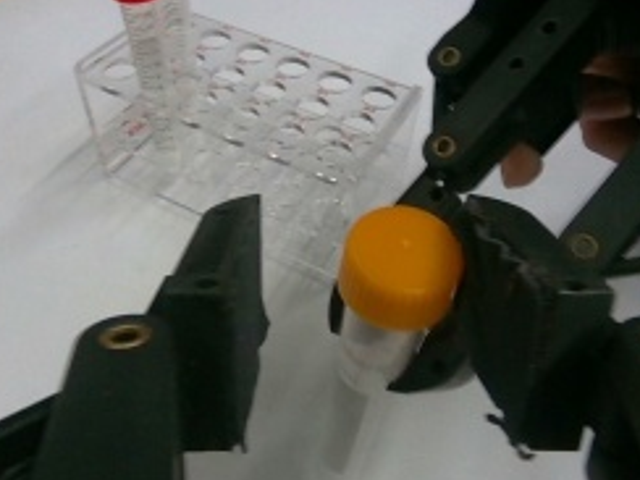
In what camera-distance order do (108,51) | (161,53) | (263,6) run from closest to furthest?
1. (161,53)
2. (108,51)
3. (263,6)

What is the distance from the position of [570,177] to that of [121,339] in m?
0.334

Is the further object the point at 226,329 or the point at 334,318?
the point at 334,318

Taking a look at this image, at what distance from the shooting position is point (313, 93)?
0.909 feet

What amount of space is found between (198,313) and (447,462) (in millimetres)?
194

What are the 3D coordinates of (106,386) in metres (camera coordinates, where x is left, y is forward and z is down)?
(0.023, 0.062, 0.016)

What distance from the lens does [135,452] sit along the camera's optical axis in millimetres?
54

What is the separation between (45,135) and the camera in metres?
0.346

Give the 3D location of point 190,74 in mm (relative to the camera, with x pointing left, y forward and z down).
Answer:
(65, 280, -82)

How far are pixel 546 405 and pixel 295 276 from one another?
0.221 meters

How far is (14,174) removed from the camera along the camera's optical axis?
0.324 metres

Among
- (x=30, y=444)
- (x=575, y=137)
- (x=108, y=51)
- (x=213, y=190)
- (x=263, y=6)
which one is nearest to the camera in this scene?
(x=30, y=444)

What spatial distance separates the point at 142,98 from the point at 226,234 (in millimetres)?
205

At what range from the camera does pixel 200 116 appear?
261 millimetres

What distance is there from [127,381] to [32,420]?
0.048ft

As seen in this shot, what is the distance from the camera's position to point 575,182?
1.138 ft

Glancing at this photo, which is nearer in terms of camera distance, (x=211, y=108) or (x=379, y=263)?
(x=379, y=263)

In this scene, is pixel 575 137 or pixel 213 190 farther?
pixel 575 137

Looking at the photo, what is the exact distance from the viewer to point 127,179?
32.2 cm

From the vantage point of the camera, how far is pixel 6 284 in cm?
27.7

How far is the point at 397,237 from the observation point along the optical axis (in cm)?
10.2

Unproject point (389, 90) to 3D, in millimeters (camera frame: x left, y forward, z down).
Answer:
(-34, 283, -75)

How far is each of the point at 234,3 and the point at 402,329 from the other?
41.8 centimetres
